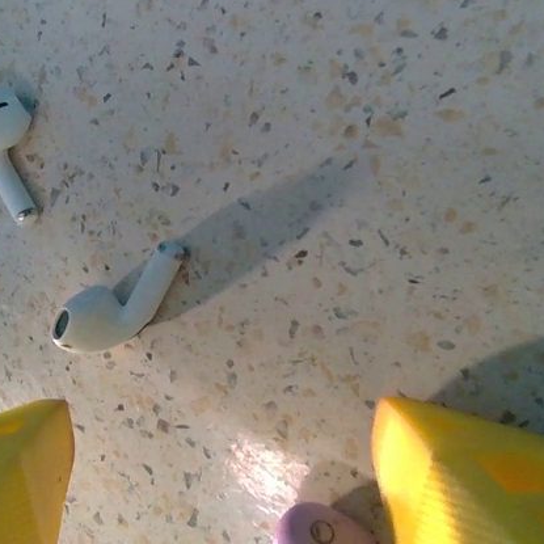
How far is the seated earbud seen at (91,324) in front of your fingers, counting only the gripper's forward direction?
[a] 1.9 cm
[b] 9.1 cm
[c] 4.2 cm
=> a
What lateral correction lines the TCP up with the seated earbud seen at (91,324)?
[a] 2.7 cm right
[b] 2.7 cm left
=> b
